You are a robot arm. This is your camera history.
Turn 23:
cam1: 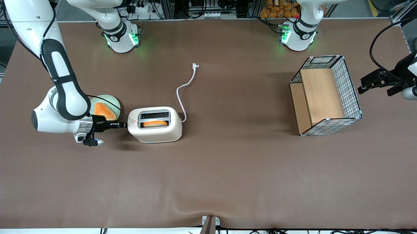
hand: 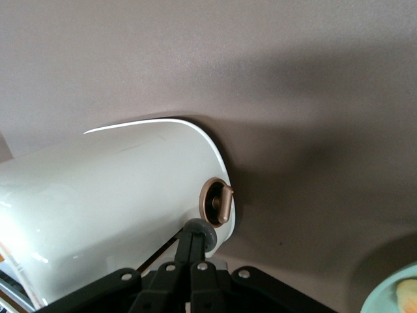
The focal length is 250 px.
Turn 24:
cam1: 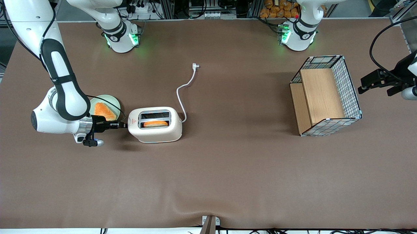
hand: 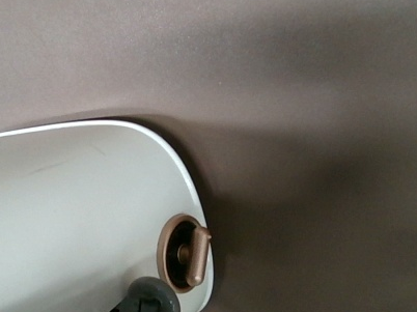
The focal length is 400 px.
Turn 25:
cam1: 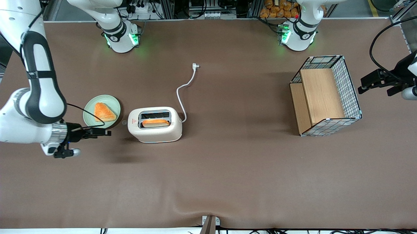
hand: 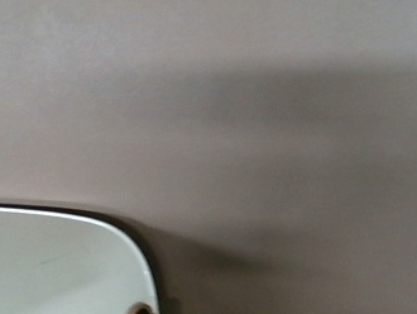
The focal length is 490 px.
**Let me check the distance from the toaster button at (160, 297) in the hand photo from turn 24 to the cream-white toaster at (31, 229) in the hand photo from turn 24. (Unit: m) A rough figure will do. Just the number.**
0.06

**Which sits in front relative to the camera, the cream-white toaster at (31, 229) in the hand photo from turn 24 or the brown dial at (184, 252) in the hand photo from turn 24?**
cream-white toaster

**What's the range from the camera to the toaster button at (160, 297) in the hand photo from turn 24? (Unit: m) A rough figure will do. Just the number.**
0.15

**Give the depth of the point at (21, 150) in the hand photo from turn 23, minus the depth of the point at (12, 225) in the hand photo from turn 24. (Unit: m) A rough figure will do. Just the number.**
0.37

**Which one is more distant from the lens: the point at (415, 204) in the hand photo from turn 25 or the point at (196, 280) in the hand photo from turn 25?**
point at (196, 280) in the hand photo from turn 25

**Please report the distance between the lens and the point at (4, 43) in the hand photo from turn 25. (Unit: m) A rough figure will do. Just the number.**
0.37

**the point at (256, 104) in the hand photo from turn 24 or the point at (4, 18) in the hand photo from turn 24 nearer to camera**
point at (256, 104) in the hand photo from turn 24

